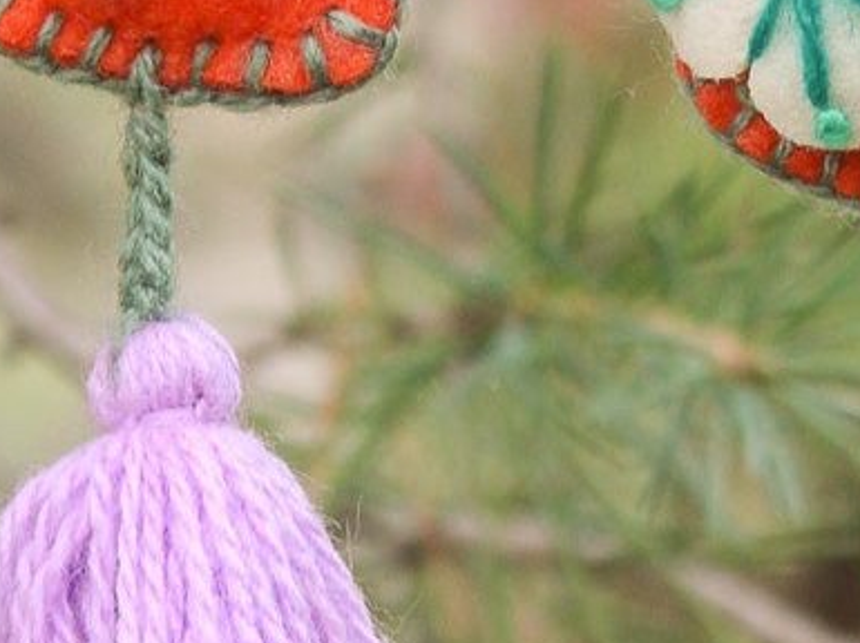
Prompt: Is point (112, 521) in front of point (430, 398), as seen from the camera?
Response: yes

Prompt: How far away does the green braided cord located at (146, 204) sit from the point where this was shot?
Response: approx. 35.7 centimeters

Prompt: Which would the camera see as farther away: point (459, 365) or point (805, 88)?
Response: point (459, 365)

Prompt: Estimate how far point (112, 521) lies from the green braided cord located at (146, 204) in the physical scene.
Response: approx. 2.5 centimeters

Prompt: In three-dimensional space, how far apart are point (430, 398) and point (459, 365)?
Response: approx. 0.4 centimeters

